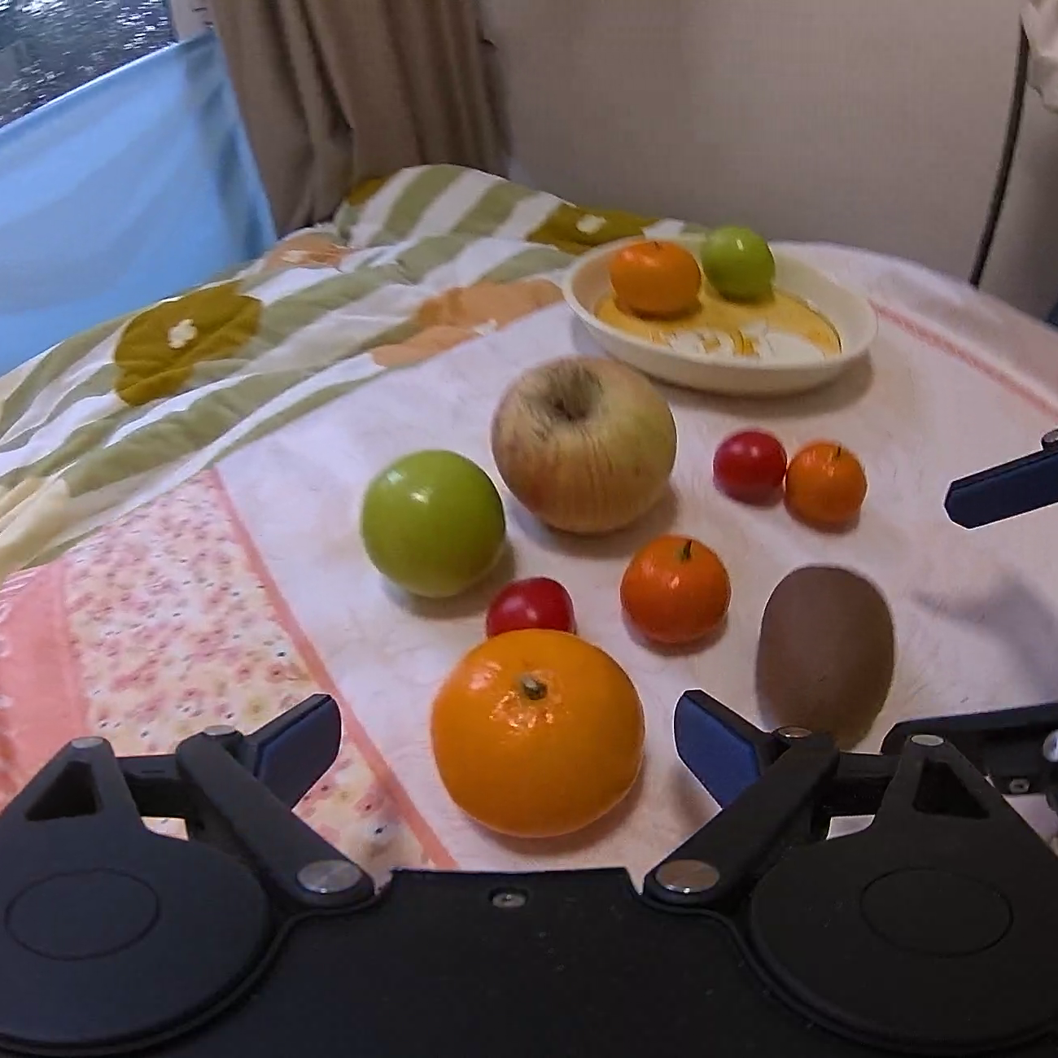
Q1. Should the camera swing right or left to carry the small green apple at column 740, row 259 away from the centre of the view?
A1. Left

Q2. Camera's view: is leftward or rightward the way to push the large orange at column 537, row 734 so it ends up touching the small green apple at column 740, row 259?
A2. Rightward

